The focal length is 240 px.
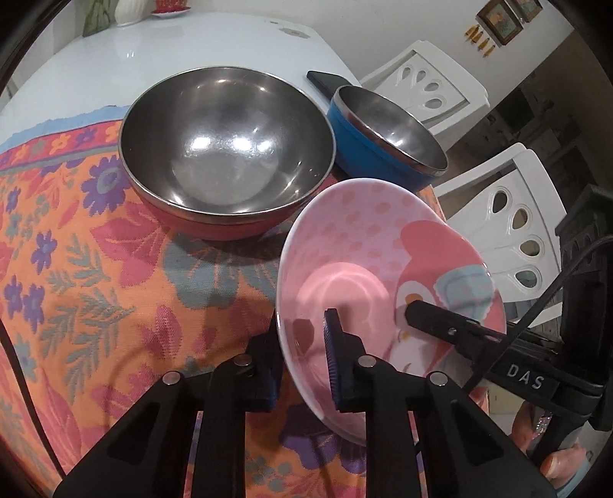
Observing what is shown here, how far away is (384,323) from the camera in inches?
6.33

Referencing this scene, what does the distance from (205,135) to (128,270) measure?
99mm

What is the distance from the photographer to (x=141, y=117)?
0.293 ft

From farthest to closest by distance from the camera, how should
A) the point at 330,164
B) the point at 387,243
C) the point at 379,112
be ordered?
the point at 379,112, the point at 387,243, the point at 330,164

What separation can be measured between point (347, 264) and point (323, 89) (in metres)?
0.270

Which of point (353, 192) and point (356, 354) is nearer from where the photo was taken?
point (356, 354)

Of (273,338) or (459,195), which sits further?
(459,195)

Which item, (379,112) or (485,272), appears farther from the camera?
(379,112)

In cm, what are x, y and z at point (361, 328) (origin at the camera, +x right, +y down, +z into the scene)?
(4.0, 5.0, 15.3)

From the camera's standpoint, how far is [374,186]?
0.395ft

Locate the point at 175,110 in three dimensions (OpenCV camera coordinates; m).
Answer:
(-0.080, -0.090, 0.109)

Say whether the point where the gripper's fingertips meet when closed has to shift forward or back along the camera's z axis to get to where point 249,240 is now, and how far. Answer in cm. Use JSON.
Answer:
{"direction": "forward", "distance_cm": 1.9}

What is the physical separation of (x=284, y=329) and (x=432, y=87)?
683 millimetres

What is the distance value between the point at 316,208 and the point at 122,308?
0.122 meters

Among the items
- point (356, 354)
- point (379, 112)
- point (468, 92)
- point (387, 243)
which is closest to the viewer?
point (356, 354)

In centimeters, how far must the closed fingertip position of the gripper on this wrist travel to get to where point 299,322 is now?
1.1

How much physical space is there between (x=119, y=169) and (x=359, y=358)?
0.197m

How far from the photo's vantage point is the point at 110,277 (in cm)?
10.6

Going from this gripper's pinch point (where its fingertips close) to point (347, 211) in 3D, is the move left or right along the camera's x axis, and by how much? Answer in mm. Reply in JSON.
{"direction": "right", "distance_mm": 24}

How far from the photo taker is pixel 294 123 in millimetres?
133

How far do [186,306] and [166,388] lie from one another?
67 mm

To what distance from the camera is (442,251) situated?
0.138 meters

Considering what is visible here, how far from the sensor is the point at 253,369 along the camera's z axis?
0.245 ft

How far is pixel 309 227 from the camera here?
0.113 meters

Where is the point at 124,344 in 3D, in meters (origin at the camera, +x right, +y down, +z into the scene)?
(-0.101, 0.050, 0.097)

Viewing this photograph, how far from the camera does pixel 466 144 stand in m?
2.763

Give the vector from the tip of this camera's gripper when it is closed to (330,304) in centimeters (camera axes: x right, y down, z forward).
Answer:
(1.8, -0.3, 2.1)
